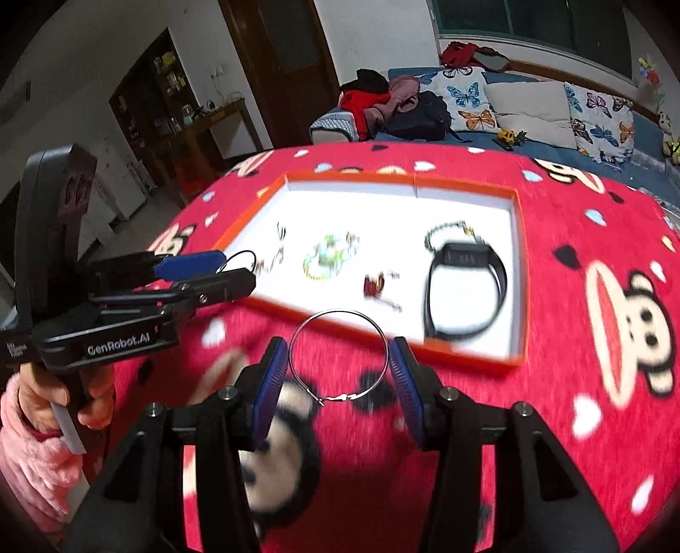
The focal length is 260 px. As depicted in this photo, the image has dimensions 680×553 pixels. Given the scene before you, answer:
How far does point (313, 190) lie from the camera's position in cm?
34.1

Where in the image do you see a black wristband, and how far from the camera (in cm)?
(467, 289), 19.2 cm

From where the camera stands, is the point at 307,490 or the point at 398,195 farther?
the point at 398,195

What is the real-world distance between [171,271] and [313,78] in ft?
7.745

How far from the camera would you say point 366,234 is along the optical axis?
0.857ft

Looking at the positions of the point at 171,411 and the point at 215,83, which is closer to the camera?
the point at 171,411

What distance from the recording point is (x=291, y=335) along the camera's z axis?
0.673 ft

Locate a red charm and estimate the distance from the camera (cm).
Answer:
(374, 285), 20.7 cm

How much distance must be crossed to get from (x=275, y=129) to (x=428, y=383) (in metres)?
2.701

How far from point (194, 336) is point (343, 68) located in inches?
82.93

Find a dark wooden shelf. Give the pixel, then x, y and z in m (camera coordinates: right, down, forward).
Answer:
(187, 128), at (-1.271, -1.230, 1.616)

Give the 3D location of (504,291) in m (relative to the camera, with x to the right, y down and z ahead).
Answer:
(0.120, 0.010, 0.165)

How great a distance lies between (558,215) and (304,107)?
7.947 ft

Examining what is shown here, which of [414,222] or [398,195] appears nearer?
[414,222]

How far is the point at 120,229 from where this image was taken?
2.988 metres

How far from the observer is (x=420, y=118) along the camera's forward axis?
3.734ft

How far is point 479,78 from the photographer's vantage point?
1061 mm

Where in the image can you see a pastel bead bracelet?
(329, 260)

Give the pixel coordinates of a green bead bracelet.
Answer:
[446, 234]

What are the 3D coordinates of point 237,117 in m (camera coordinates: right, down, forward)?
(-1.068, -1.653, 2.172)

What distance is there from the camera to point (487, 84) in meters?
1.058

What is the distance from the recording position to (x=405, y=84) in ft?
3.879
